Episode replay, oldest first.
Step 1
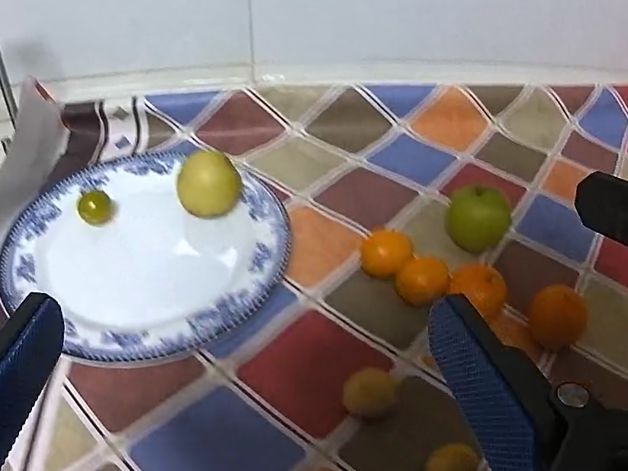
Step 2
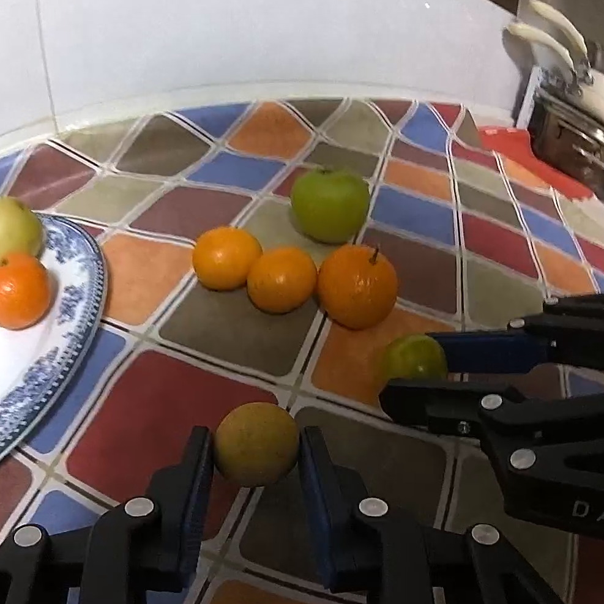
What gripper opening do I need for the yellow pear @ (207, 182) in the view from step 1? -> 5.1 centimeters
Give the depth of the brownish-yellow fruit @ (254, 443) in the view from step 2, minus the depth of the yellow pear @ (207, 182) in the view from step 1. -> -23.3 centimeters
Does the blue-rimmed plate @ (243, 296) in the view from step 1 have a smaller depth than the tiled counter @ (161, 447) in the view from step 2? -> No
